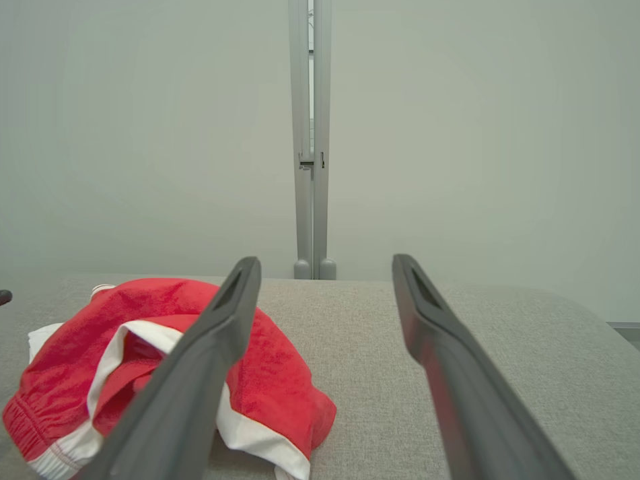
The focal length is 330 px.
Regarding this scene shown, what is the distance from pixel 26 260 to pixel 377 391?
929 mm

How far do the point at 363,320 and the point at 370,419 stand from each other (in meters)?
0.130

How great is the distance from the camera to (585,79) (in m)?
0.596

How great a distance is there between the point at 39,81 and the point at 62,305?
508 millimetres

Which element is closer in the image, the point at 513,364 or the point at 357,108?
the point at 513,364

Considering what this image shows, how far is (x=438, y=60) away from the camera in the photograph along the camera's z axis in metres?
0.596

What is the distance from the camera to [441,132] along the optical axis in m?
0.647

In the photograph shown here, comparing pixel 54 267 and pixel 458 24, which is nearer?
pixel 458 24

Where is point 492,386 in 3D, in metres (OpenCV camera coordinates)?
(0.034, 0.029, 0.066)

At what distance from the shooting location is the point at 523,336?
376 millimetres

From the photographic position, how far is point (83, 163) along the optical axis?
2.267 feet

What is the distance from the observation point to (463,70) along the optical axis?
1.972 ft

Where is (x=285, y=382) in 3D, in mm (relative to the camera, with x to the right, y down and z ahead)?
(-24, 99, 231)

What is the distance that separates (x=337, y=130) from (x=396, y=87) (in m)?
0.133

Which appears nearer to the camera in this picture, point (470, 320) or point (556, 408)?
point (556, 408)

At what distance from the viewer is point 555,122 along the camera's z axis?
0.629 m

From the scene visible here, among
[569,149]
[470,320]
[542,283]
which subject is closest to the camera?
[470,320]

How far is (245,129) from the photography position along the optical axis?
2.149 ft

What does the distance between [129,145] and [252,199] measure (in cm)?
27.5

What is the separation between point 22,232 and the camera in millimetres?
761

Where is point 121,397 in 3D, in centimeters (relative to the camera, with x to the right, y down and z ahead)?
(-10.6, 8.5, 17.4)

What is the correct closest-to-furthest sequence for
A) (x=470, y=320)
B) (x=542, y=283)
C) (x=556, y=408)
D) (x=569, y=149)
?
(x=556, y=408) → (x=470, y=320) → (x=569, y=149) → (x=542, y=283)

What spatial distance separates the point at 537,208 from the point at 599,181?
0.129 metres
